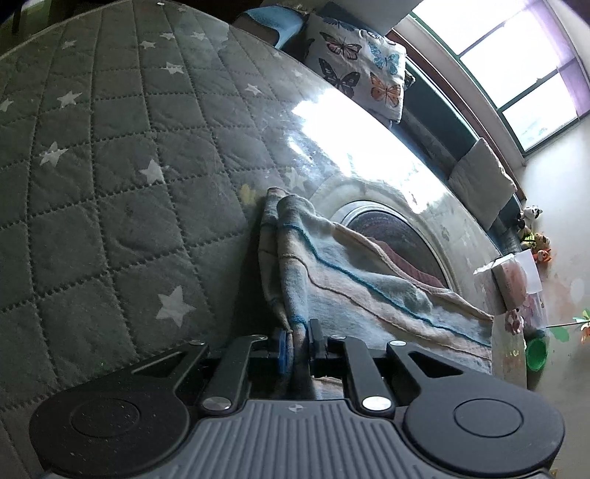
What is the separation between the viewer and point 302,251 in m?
0.180

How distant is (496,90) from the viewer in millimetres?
1700

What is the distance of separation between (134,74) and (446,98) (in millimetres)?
1967

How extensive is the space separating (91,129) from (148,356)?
0.566ft

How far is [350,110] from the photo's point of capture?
40.1 cm

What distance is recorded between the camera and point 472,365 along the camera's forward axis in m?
0.305

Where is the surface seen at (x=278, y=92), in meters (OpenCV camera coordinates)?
(-0.025, -0.211, 0.304)

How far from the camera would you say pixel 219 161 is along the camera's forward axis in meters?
0.208

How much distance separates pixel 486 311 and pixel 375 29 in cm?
169.2

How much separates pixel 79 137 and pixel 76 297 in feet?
0.403

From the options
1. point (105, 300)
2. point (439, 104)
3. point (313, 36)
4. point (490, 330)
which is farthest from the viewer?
point (439, 104)

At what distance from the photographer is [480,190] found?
1639 millimetres

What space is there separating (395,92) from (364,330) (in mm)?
1439

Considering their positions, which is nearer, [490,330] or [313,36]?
[490,330]

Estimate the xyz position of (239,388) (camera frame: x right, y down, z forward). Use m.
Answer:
(-0.016, 0.036, 0.068)

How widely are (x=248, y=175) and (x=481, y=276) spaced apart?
48.6 centimetres

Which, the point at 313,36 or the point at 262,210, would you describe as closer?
the point at 262,210

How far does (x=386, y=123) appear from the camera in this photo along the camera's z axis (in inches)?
51.38

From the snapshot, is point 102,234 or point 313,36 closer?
point 102,234

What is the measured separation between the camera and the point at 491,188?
1606 millimetres

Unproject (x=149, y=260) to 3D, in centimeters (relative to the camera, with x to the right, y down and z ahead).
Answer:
(-9.0, 0.1, 14.9)

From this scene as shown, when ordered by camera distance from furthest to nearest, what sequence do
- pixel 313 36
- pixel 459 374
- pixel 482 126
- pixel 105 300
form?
pixel 482 126 > pixel 313 36 > pixel 105 300 > pixel 459 374

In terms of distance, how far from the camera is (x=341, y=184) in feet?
0.958
